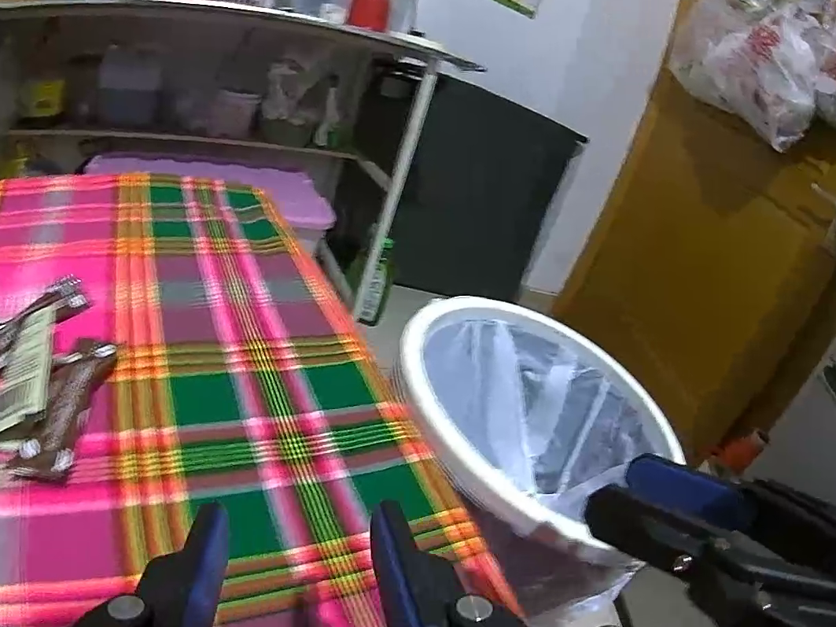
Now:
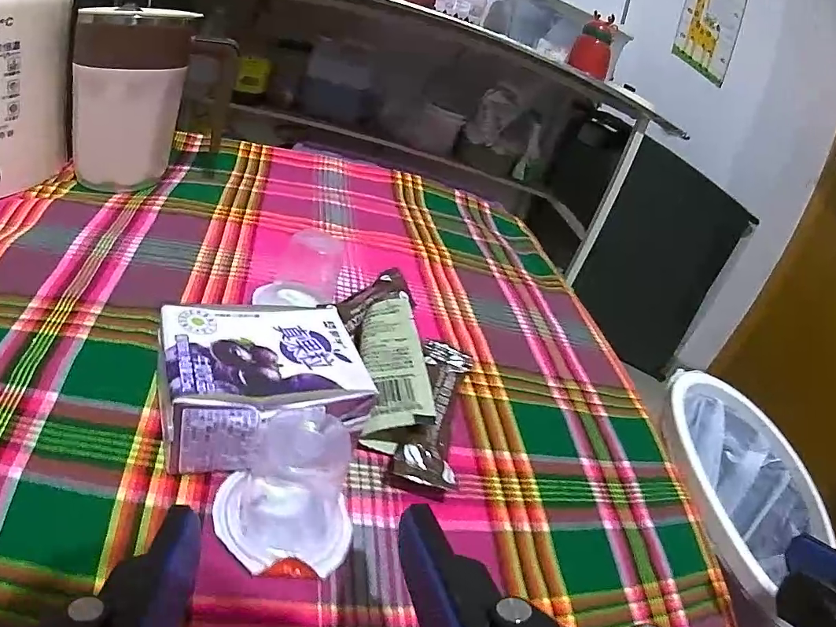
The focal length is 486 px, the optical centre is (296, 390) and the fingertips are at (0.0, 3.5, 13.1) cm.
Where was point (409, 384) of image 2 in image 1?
[31, 385]
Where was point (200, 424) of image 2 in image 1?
out of view
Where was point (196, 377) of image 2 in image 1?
out of view
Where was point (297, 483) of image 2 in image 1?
out of view
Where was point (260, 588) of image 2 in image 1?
out of view
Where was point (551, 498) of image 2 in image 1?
[196, 466]
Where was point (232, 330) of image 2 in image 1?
out of view
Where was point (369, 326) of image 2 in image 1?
[19, 339]
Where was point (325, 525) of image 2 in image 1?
out of view
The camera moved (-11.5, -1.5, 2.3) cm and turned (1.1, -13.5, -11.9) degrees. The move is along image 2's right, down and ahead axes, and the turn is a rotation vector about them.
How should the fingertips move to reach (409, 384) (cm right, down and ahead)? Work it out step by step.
Same point in image 1: (31, 385)
Lens distortion: too large to triangulate
Depth: about 19.3 cm
Right of the camera = (x - centre x) * depth / focal length = (409 - 296) * 19.3 / 486 = 4.5 cm
Down from the camera = (y - centre y) * depth / focal length = (384 - 390) * 19.3 / 486 = -0.2 cm
From the fingertips = (right, down, depth) - fingertips = (4.5, -0.2, 19.3) - (0.0, 3.5, 13.1) = (4.5, -3.7, 6.2) cm
Would closing now pinch that exact spot? no
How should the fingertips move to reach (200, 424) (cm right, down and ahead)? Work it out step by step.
Same point in image 1: out of view, so can't triangulate
Depth: about 14.6 cm
Right of the camera = (x - centre x) * depth / focal length = (200 - 296) * 14.6 / 486 = -2.9 cm
Down from the camera = (y - centre y) * depth / focal length = (424 - 390) * 14.6 / 486 = 1.0 cm
From the fingertips = (right, down, depth) - fingertips = (-2.9, 1.0, 14.6) - (0.0, 3.5, 13.1) = (-2.9, -2.5, 1.5) cm
Would closing now pinch that exact spot? no
